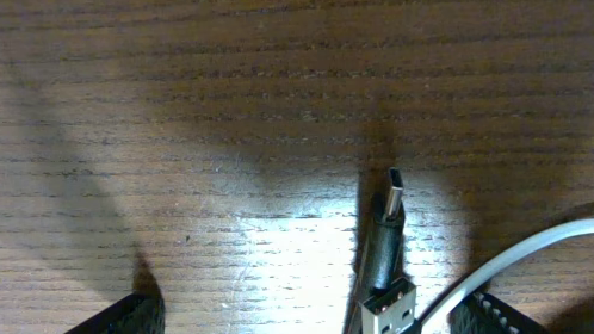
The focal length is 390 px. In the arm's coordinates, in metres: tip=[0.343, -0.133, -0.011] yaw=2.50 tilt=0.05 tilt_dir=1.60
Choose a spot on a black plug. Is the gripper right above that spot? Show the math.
Black plug: at (387, 322)
Going straight down, the gripper lands at: (306, 312)
Gap right in the image ≈ 0.018 m
Gap up in the image ≈ 0.007 m (measured parallel to the ground, though from here the point appears below the landing spot)
Image right, in the arm's axes = (cos(yaw), sin(yaw)) = (cos(2.50), sin(2.50)) = (-0.801, 0.598)
Image up, in the arm's axes = (-sin(yaw), cos(yaw)) = (-0.598, -0.801)
Move = gap right * image right + gap up * image up = 0.018 * (-0.801, 0.598) + 0.007 * (-0.598, -0.801) = (-0.019, 0.005) m
Target = tip + move = (0.343, -0.133) + (-0.019, 0.005) = (0.324, -0.128) m
Length of the move = sqrt((-0.019)^2 + 0.005^2) = 0.01965 m
Lined up (within 0.02 m)? 0.01965 < 0.02, so yes
